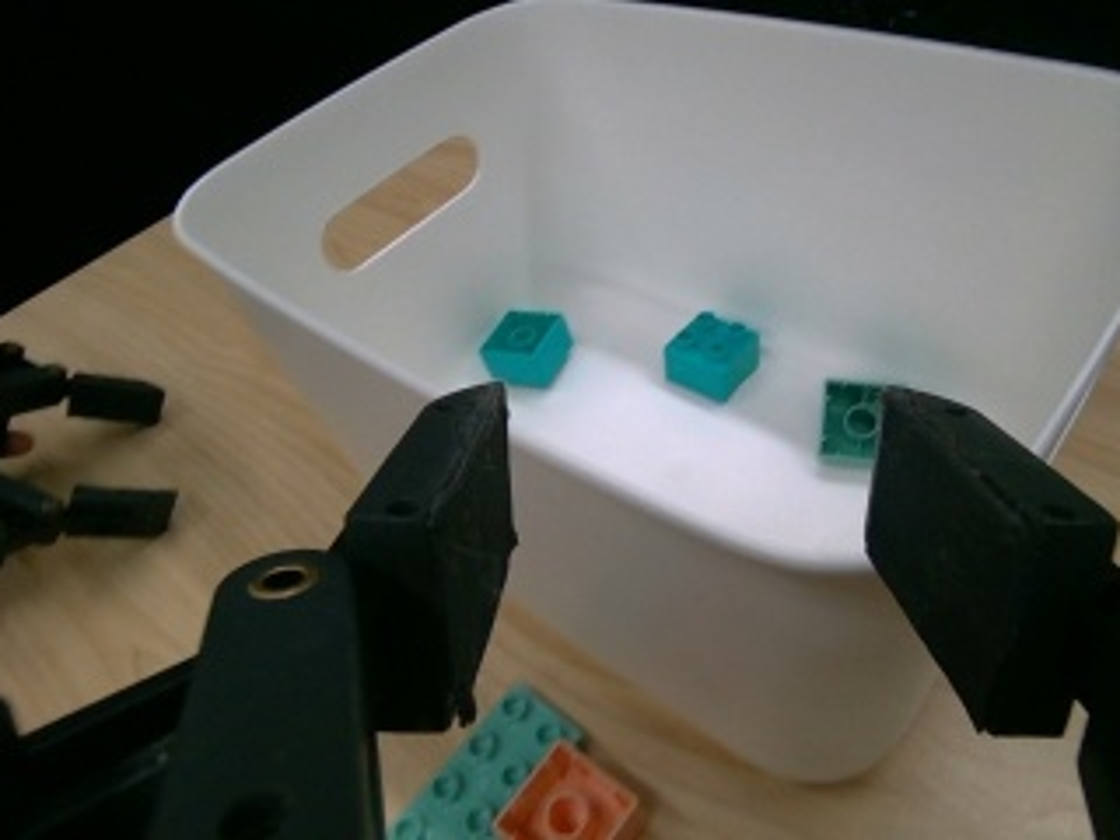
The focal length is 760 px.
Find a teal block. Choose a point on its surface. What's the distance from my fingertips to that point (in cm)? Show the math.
Where the fingertips would meet: at (688, 464), depth ≈ 11.2 cm
Teal block: at (715, 344), depth ≈ 33.1 cm
Ahead = object depth - fingertip depth = 33.1 - 11.2 = 21.9 cm
Right of the fingertips ≈ 2.9 cm
Down from the fingertips ≈ -3.9 cm
Straight-line distance = √(ahead² + right² + down²) = √(21.9² + 2.9² + (-3.9)²) = 22.4 cm
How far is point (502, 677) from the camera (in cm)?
27.6
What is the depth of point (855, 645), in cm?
14.6
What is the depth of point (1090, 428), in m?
0.31
